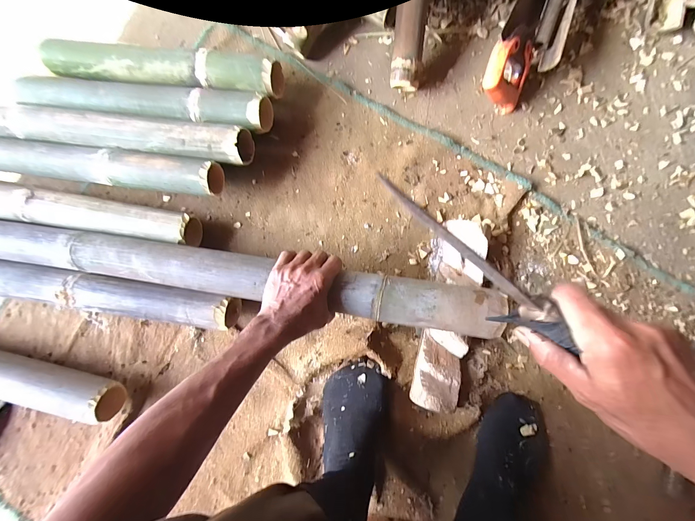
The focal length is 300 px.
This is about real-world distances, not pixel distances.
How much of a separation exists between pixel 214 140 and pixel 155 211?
17.0 centimetres

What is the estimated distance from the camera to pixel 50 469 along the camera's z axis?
0.52 meters

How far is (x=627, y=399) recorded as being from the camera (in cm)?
21.1

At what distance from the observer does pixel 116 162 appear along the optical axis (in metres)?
0.49

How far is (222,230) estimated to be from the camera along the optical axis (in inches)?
21.92

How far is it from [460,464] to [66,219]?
77.5 centimetres

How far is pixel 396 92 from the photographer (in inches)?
22.66

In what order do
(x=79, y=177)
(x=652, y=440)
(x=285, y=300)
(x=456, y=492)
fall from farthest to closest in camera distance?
1. (x=79, y=177)
2. (x=456, y=492)
3. (x=285, y=300)
4. (x=652, y=440)

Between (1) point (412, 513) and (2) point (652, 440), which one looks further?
(1) point (412, 513)

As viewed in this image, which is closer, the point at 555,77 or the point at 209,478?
the point at 209,478

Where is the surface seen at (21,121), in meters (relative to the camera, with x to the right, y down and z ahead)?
(-0.592, -0.253, 0.539)

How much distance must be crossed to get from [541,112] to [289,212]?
0.50m

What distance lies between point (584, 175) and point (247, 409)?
721 mm

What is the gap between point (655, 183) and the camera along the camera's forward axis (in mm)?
518

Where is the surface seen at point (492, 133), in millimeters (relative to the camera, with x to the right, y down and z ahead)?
(269, -237, 552)

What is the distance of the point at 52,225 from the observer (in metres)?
0.51

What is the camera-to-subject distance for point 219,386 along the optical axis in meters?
0.31

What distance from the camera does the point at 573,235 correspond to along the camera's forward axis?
0.52 metres

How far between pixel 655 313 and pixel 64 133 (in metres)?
1.05

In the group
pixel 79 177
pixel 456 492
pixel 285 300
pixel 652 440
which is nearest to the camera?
pixel 652 440

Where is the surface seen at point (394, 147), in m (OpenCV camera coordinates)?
(0.088, -0.214, 0.561)

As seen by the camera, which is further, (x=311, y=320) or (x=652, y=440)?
(x=311, y=320)

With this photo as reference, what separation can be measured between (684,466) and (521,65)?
58.1cm
